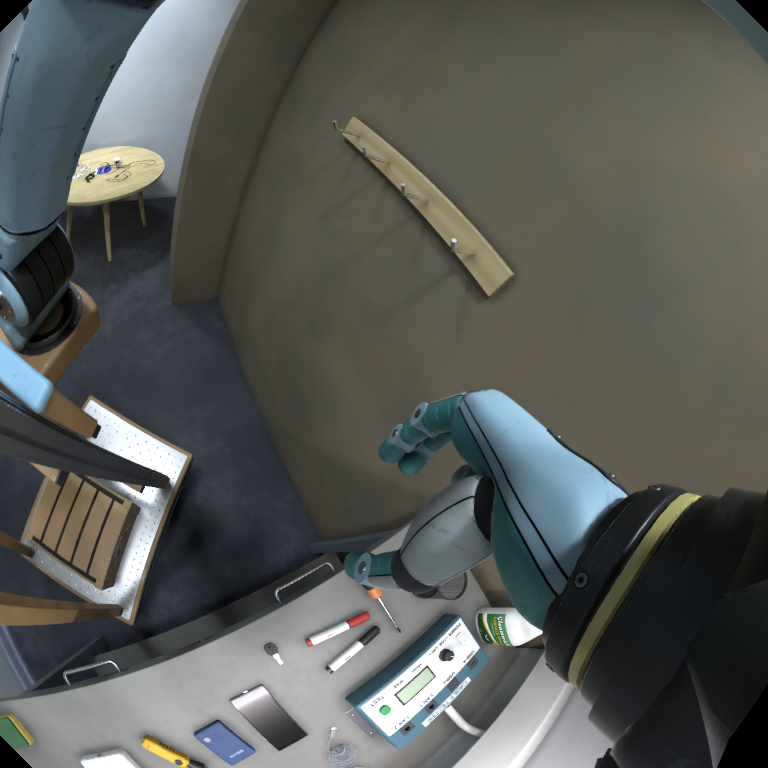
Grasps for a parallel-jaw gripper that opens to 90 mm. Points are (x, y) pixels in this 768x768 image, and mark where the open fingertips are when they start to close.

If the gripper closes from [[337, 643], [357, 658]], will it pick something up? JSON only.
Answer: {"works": true}

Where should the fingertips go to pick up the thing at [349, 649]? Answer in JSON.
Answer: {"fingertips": [[342, 639], [359, 657]]}

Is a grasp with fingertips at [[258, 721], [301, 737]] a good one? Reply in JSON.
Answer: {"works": false, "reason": "too_narrow"}

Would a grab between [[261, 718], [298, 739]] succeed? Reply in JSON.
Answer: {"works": false, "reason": "too_narrow"}

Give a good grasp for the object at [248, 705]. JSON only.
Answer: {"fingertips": [[249, 728], [290, 709]]}

